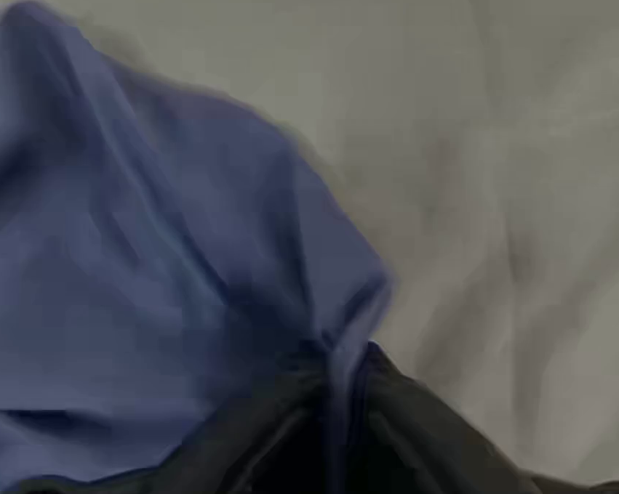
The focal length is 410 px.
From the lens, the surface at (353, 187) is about 137 millimeters away.
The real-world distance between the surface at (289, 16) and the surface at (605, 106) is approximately 142 millimeters.
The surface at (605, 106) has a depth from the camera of 132 millimeters.
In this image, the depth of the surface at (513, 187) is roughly 130 millimeters.
